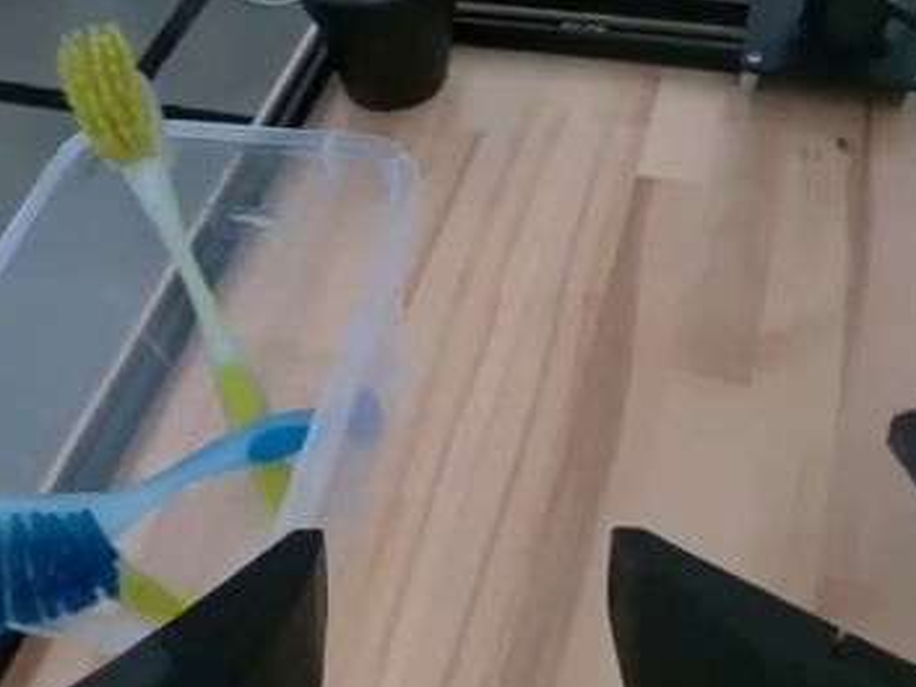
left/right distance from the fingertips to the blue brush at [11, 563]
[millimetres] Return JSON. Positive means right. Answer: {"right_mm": -139}
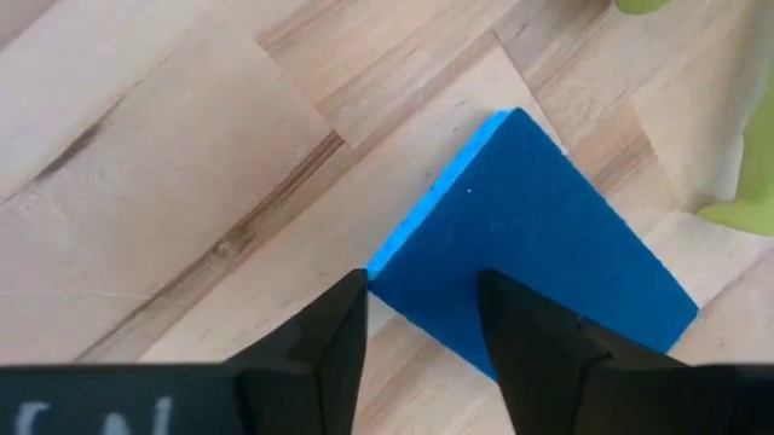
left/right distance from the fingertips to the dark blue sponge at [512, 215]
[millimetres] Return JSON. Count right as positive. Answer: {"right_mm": 22}
